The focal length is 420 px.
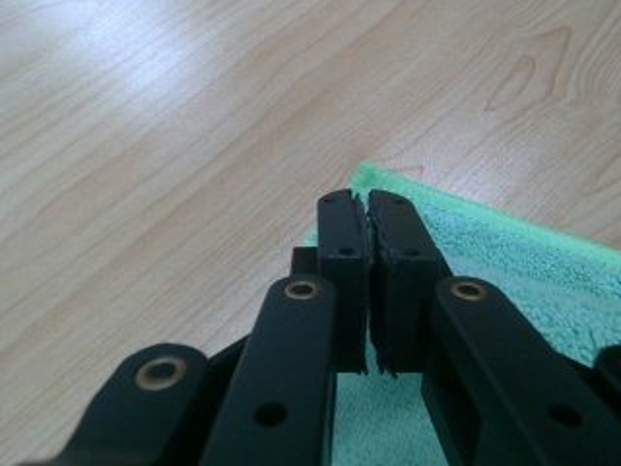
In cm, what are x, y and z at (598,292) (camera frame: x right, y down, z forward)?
(8.0, 1.6, 11.1)

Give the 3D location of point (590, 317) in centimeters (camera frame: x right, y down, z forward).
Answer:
(7.4, 2.2, 10.6)

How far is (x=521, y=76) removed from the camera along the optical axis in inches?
6.45

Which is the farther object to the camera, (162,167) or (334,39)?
(334,39)

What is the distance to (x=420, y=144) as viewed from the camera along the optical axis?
154 mm

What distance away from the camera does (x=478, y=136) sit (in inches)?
6.04

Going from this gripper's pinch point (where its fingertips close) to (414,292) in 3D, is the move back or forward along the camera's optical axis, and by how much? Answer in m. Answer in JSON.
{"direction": "back", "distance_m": 0.029}

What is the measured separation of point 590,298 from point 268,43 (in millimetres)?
155

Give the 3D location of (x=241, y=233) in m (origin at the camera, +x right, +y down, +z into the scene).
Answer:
(-0.023, 0.000, 0.145)

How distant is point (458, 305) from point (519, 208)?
0.09m

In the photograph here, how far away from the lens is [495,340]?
2.47 inches

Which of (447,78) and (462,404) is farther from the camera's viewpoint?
(447,78)

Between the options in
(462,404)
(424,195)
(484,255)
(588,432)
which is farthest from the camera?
(424,195)

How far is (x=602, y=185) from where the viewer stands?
141mm

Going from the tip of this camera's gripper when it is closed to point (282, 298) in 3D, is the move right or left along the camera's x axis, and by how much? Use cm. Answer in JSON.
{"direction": "left", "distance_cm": 2.1}

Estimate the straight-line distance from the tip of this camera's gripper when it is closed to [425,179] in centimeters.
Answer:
5.1

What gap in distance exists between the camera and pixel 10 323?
0.456 ft

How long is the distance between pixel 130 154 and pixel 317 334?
12.8 cm

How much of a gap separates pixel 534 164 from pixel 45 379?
0.18m

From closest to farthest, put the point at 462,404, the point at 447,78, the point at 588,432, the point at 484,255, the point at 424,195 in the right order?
the point at 588,432 → the point at 462,404 → the point at 484,255 → the point at 424,195 → the point at 447,78

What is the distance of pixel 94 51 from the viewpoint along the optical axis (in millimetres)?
189

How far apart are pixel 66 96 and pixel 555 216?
19.6 cm

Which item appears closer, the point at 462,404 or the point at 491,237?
the point at 462,404

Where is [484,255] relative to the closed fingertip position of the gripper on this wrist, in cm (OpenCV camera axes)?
(3.5, 0.0, 1.1)

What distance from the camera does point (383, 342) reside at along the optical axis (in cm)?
8.8

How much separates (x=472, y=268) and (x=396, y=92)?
0.267 ft

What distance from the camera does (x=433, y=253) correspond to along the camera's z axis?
3.31 inches
